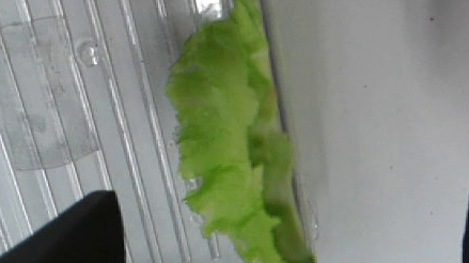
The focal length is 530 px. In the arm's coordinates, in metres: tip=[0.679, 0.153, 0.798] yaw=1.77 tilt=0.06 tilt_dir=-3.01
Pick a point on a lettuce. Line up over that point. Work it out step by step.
Lettuce: at (234, 147)
Going straight down, the gripper lands at: (292, 225)
Gap right in the picture ≈ -0.019 m
Gap up in the picture ≈ -0.006 m (as if seen from straight overhead; perspective puts the point's pixel above the landing spot)
Picture right, in the arm's axes = (cos(yaw), sin(yaw)) = (cos(1.77), sin(1.77)) = (-0.198, 0.980)
Picture up, in the arm's axes = (-sin(yaw), cos(yaw)) = (-0.980, -0.198)
Move = gap right * picture right + gap up * picture up = -0.019 * (-0.198, 0.980) + (-0.006) * (-0.980, -0.198) = (0.010, -0.017) m
Goal = tip + move = (0.679, 0.153) + (0.010, -0.017) = (0.689, 0.136) m
Length of the move = sqrt(0.010^2 + (-0.017)^2) = 0.01972 m
Lined up before moving (within 0.02 m)? 0.01972 < 0.02, so yes
